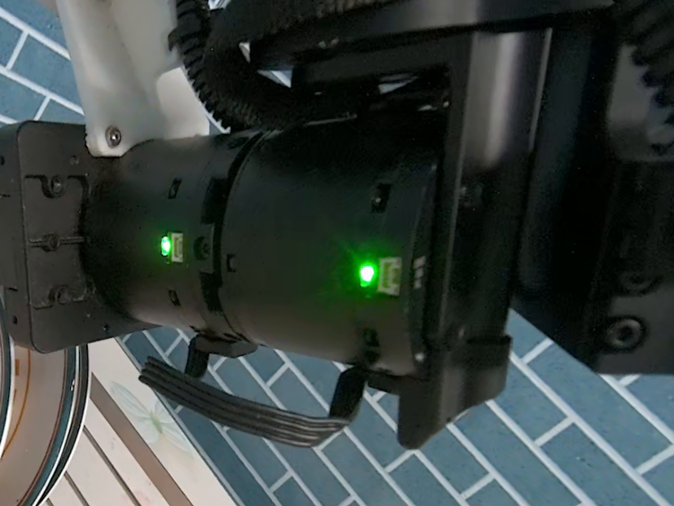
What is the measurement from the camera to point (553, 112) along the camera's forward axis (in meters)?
0.132

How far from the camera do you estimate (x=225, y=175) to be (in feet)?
0.474

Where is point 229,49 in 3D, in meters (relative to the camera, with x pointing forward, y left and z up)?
(0.136, 0.026, 0.043)

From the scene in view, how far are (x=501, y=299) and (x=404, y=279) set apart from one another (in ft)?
0.080

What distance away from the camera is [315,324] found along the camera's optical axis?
131mm

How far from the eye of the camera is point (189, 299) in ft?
0.492

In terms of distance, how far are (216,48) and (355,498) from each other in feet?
1.930

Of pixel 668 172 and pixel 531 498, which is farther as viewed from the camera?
pixel 531 498

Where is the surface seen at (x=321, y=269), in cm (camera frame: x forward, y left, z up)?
(12.6, 0.4, -0.4)

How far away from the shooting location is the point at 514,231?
0.132m

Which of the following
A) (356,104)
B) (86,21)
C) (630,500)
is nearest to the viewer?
(356,104)

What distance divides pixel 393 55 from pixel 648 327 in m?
0.065

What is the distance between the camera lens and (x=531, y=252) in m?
0.136

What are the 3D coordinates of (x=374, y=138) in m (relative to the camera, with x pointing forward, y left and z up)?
(0.131, -0.006, 0.021)

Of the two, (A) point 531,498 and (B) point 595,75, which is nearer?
(B) point 595,75

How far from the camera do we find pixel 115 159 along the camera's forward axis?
0.570 ft

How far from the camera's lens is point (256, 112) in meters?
0.146

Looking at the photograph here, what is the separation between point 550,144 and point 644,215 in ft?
0.071

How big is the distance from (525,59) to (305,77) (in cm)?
3.9

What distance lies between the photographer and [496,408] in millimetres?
620

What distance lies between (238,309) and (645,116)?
0.082m

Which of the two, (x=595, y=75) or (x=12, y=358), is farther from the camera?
(x=12, y=358)

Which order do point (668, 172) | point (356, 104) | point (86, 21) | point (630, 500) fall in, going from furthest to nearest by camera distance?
1. point (630, 500)
2. point (86, 21)
3. point (356, 104)
4. point (668, 172)
